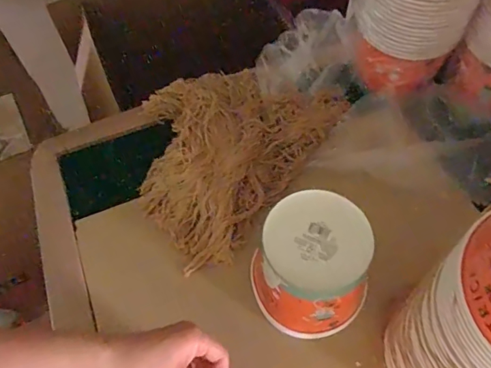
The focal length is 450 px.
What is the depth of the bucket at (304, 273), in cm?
57.7
